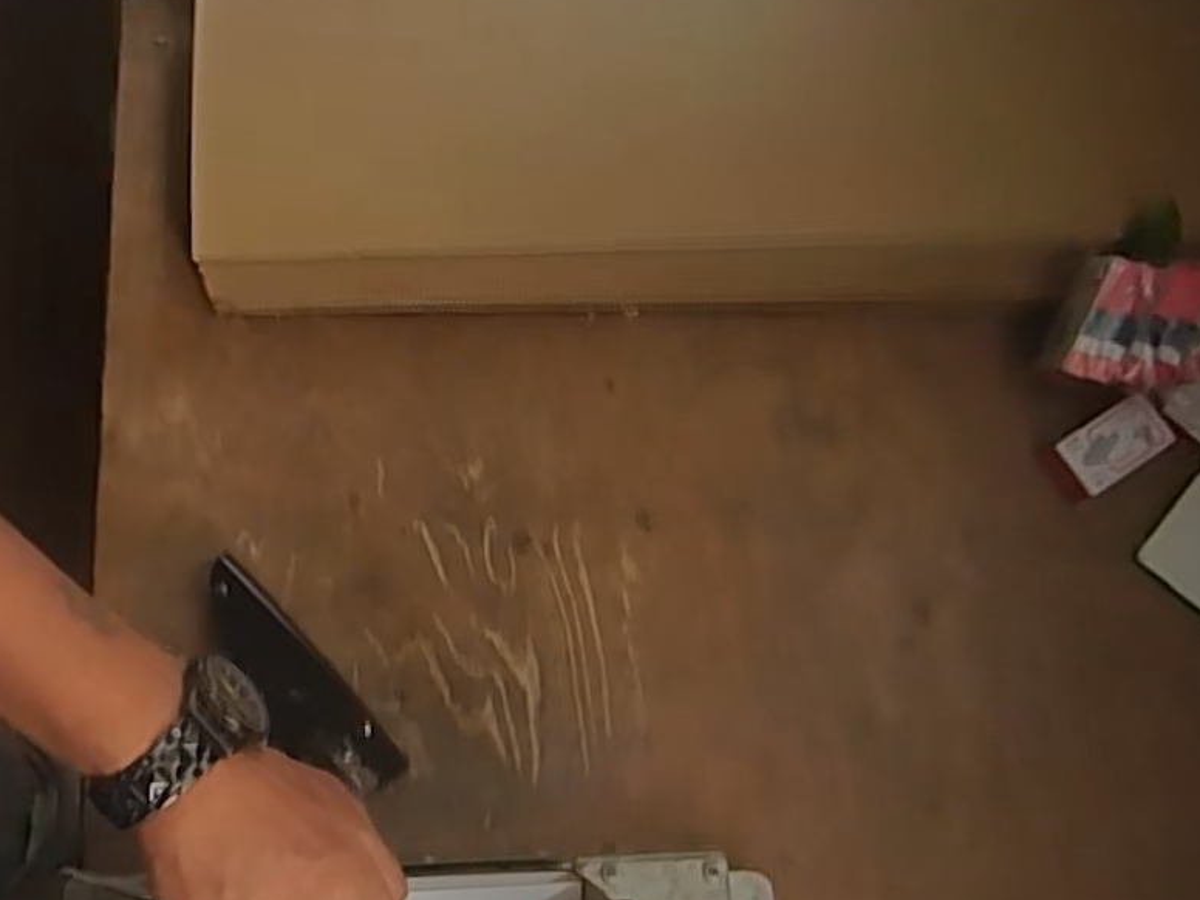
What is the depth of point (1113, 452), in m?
0.570
